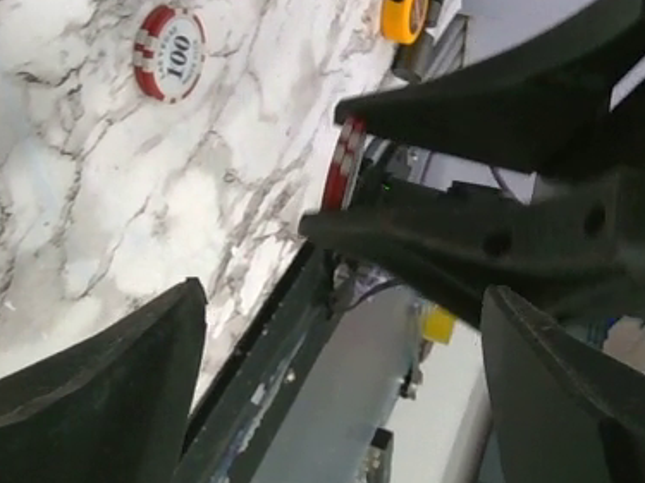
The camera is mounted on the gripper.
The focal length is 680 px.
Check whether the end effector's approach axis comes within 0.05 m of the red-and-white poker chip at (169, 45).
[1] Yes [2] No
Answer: [2] No
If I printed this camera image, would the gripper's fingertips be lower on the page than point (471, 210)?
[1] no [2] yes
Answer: [2] yes
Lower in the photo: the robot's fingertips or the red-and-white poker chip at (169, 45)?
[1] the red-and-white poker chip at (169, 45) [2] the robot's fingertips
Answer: [2] the robot's fingertips
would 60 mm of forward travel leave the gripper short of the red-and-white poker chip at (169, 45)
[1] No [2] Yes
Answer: [2] Yes
